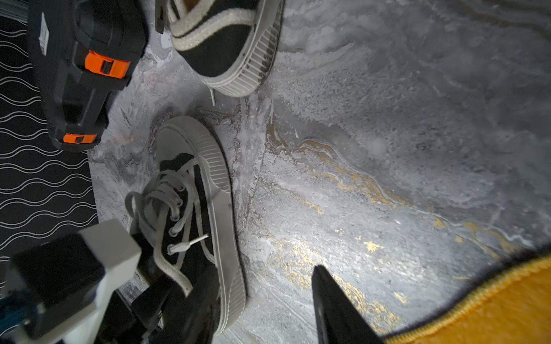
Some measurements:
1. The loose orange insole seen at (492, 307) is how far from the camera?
11.5 cm
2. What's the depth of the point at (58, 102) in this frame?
36.6 cm
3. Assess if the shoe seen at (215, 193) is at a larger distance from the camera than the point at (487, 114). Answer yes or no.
yes
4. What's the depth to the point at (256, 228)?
21.9 cm
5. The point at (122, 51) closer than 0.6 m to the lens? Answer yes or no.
yes
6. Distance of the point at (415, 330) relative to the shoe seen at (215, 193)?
20.2 cm
